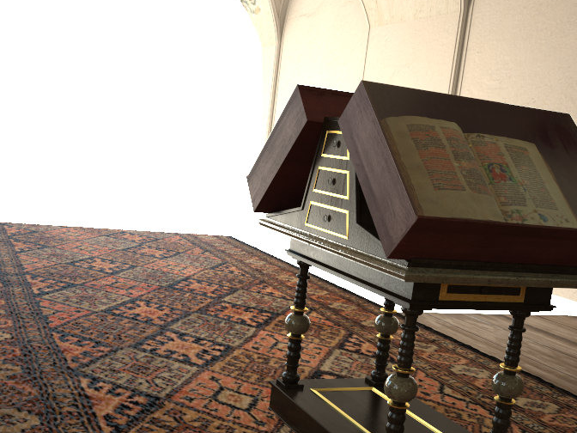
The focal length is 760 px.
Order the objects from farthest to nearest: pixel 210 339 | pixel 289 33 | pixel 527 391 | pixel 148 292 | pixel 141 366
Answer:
pixel 289 33 → pixel 148 292 → pixel 210 339 → pixel 527 391 → pixel 141 366

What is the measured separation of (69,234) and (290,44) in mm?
10450

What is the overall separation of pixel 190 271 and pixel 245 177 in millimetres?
12682

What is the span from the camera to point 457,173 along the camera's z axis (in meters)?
3.30

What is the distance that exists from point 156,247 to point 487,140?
24.9ft

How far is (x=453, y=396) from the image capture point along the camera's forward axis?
5.36 meters

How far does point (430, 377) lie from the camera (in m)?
5.78

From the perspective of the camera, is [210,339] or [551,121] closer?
[551,121]

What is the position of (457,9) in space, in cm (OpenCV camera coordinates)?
(285, -348, 1317)

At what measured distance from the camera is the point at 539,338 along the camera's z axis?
777 cm

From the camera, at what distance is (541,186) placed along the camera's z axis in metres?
3.48

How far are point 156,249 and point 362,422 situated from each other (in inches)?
265

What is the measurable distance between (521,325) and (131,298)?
4393mm

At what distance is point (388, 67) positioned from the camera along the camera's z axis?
15.1m

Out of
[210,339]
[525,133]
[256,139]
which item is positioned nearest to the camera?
[525,133]

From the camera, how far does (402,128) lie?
3.37 metres

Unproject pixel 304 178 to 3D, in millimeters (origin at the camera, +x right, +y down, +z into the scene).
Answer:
(90, -217, 4381)

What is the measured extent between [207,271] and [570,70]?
5.83m

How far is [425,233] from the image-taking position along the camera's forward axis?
3.10 metres

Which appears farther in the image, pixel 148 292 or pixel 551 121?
pixel 148 292

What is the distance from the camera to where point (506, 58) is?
12081 mm

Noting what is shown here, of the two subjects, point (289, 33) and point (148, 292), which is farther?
point (289, 33)

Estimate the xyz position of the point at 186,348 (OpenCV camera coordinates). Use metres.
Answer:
(-0.78, 1.01, 5.76)
